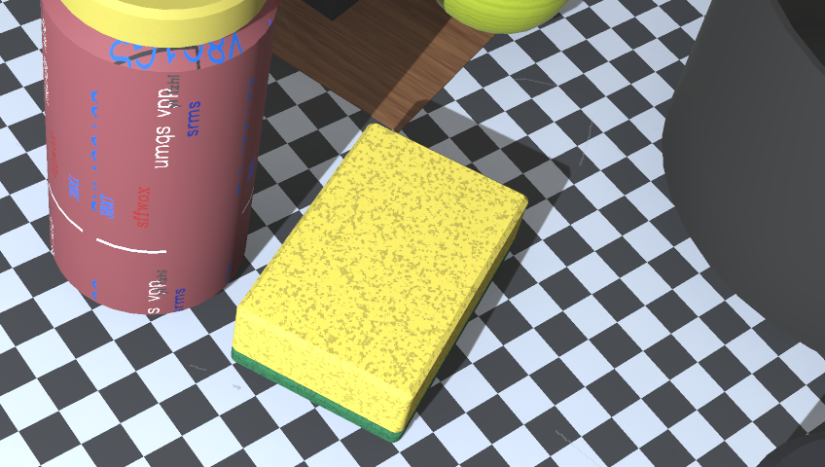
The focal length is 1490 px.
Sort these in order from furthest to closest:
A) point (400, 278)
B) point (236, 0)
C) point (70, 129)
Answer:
point (400, 278)
point (70, 129)
point (236, 0)

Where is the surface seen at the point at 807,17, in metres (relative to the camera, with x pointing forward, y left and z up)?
(0.671, -0.179, 0.097)

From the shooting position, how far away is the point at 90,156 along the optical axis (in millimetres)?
457

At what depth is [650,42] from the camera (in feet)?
2.144

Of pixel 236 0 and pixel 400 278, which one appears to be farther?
pixel 400 278

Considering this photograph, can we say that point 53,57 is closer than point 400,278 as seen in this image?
Yes

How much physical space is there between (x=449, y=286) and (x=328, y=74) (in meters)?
0.133

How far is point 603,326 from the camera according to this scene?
556 mm

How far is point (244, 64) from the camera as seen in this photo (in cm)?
43.7

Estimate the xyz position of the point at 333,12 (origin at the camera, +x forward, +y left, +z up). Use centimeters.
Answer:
(62.2, 3.3, 9.3)

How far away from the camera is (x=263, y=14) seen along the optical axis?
43.8 centimetres

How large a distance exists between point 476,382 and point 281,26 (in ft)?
0.600

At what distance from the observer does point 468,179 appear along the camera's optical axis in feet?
1.794

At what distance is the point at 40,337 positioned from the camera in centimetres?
51.3

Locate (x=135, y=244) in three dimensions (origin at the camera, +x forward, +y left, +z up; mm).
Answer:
(486, 90, -4)

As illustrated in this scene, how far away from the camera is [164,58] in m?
0.421

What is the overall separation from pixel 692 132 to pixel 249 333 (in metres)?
0.194

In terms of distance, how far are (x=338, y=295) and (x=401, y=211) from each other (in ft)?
0.146

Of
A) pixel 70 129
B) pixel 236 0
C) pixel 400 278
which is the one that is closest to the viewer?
pixel 236 0

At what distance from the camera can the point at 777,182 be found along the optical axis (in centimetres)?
53.0

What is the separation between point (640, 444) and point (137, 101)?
0.219m

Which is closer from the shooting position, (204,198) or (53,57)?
(53,57)

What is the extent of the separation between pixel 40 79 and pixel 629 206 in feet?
0.782
